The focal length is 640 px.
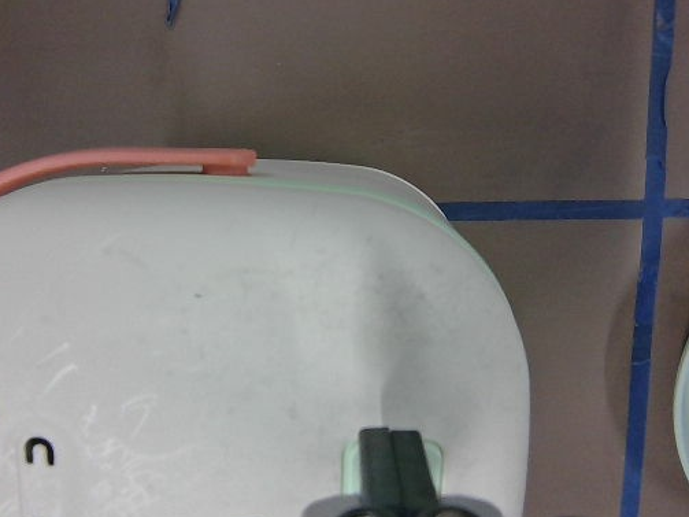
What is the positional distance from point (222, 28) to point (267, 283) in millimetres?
208

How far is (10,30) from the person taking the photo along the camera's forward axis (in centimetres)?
33.0

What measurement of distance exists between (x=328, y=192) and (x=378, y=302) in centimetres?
3.5

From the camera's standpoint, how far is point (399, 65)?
323mm

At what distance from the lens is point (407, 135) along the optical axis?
33.0 centimetres

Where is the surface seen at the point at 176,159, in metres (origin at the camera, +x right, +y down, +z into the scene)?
(-0.054, -0.031, 0.202)

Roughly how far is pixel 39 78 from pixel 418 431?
284 mm

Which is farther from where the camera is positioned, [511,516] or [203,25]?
[203,25]

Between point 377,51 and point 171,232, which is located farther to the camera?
point 377,51

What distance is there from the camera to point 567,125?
1.065 feet

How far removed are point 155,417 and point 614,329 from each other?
0.265 metres

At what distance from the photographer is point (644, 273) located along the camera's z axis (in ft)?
1.113

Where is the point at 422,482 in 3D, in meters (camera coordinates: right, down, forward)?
(0.016, 0.046, 0.133)

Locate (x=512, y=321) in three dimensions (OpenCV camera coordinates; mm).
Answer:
(47, 17, 178)

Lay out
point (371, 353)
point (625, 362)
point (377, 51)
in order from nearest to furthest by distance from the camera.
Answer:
point (371, 353) → point (377, 51) → point (625, 362)

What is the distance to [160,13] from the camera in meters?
0.324

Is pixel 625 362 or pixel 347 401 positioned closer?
pixel 347 401

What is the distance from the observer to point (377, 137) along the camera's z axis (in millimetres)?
332

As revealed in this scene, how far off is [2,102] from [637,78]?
0.331 metres

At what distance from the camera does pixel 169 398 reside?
16.8 centimetres

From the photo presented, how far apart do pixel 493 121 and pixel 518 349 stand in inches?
7.07

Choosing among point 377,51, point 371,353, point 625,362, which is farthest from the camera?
point 625,362

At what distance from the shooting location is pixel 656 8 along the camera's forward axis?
0.310 metres
